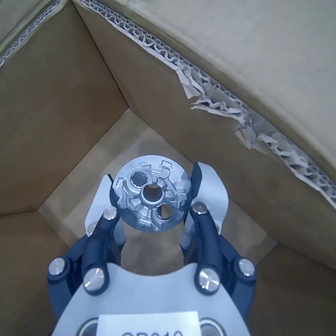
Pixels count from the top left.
Input: Determine whether the cardboard box at (49, 121) or the round metal disc at (152, 204) is closer to the camera.
Output: The round metal disc.
Input: Pick the nearer of the spot at pixel (185, 148) and the spot at pixel (296, 112).
Output: The spot at pixel (296, 112).
Input: Using depth, how far is the spot at pixel (296, 112) from the round metal disc at (152, 204)?
Output: 9.1 centimetres.
Input: Need the farther of the spot at pixel (265, 21) and the spot at pixel (23, 257) from the camera.
Output: The spot at pixel (23, 257).
